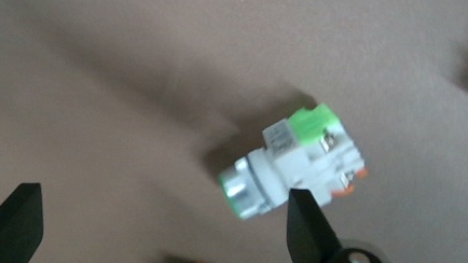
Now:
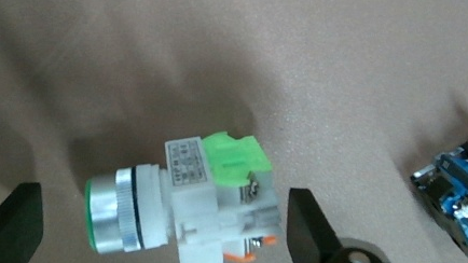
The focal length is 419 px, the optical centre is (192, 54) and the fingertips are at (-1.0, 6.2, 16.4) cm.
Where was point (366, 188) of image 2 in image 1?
[433, 109]
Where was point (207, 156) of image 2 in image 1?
[293, 129]
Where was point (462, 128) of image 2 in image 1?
out of view
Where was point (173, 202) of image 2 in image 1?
[278, 167]
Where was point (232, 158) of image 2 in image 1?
[310, 124]
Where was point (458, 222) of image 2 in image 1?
out of view
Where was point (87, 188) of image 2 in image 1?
[220, 180]
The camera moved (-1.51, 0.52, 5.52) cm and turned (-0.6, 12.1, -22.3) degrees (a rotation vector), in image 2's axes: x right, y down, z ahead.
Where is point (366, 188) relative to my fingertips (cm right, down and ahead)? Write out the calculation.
Match in image 1: (433, 109)
Lens distortion: small
With the camera's turn undone = (433, 109) rotated by (0.6, -12.1, 22.3) degrees = (295, 164)
Parallax in x = 295 - 366 = -71 px
Pixels from centre = 295 - 192 = 103 px
Depth = (focal length × move right - pixels from centre × move ahead) / parallax = (419 × (-1.51) - 103 × 5.52) / (-71) = (-632.69 - 568.56) / (-71) = -1201.25 / (-71) = 16.9 cm
Right of the camera = (x - centre x) × depth / focal length = (366 - 192) × 16.9 / 419 = 7.0 cm
Down from the camera = (y - centre y) × depth / focal length = (188 - 54) × 16.9 / 419 = 5.4 cm
From the fingertips = (right, down, depth) - fingertips = (7.0, 5.4, 16.9) - (-1.0, 6.2, 16.4) = (8.0, -0.8, 0.5) cm
Is that point where the fingertips would close? no
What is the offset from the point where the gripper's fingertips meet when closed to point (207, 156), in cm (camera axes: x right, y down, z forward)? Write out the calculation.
Match in image 1: (293, 129)
Lens distortion: small
With the camera's turn undone = (293, 129) rotated by (0.6, -12.1, 22.3) degrees = (171, 138)
Parallax in x = 171 - 207 = -36 px
Pixels from centre = 171 - 192 = -21 px
Depth = (focal length × move right - pixels from centre × move ahead) / parallax = (419 × (-1.51) - (-21) × 5.52) / (-36) = (-632.69 - (-115.92)) / (-36) = -516.77 / (-36) = 14.4 cm
Right of the camera = (x - centre x) × depth / focal length = (207 - 192) × 14.4 / 419 = 0.5 cm
Down from the camera = (y - centre y) × depth / focal length = (156 - 54) × 14.4 / 419 = 3.5 cm
From the fingertips = (right, down, depth) - fingertips = (0.5, 3.5, 14.4) - (-1.0, 6.2, 16.4) = (1.5, -2.7, -2.0) cm
Is that point where the fingertips would close? no
